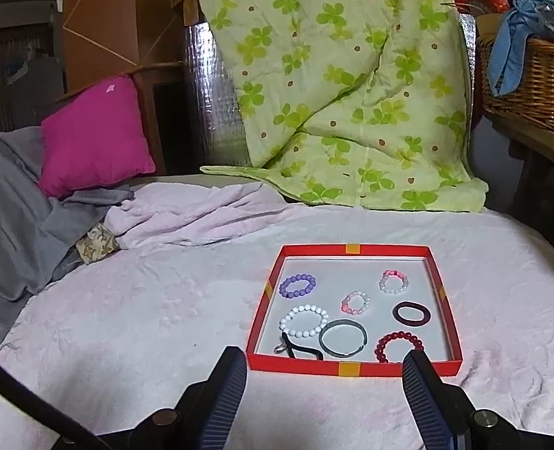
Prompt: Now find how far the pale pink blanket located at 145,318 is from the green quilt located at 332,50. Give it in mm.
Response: Around 877 mm.

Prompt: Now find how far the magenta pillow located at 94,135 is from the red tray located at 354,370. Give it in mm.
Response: Around 936 mm.

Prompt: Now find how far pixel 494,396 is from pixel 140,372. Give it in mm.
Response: Around 464 mm.

